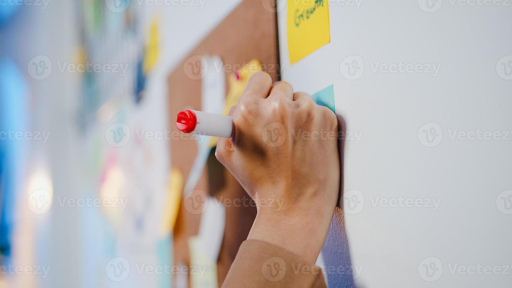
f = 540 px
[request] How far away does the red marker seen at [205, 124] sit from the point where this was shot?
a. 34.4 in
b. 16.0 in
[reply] b. 16.0 in
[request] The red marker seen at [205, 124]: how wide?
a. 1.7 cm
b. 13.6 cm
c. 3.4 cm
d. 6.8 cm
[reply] a. 1.7 cm
